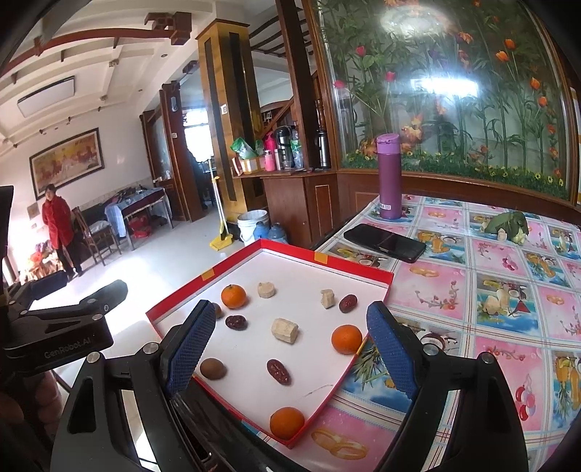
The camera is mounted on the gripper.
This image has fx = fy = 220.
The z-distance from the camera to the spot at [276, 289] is 1 ft.
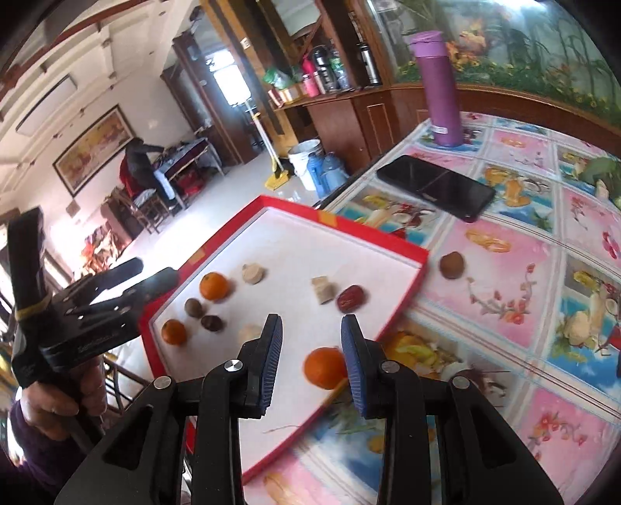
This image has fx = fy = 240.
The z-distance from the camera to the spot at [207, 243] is 1 ft.
